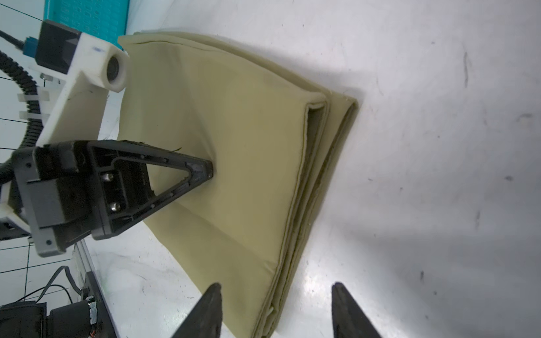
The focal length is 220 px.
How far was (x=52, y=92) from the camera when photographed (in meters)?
0.171

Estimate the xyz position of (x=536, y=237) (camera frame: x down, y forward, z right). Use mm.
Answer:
(23, 77, 97)

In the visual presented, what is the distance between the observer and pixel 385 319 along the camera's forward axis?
107 mm

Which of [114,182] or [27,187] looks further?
[114,182]

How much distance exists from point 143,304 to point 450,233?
343mm

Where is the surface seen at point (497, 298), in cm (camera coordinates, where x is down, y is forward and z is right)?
(4.7, 8.3, 8.8)

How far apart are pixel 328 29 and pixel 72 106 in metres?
0.187

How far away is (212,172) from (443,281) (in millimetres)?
160

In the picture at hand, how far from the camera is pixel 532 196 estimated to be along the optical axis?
79 mm

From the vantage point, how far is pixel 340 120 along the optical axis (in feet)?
0.395

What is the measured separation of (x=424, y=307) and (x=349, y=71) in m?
0.119

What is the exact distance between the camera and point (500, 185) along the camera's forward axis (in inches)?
3.33

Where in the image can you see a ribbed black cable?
(0,59)

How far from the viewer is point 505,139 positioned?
0.084 m

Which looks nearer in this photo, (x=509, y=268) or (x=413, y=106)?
(x=509, y=268)

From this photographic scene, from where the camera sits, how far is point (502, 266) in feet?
0.270

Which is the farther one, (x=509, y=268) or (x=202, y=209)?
(x=202, y=209)

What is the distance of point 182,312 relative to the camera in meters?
0.228
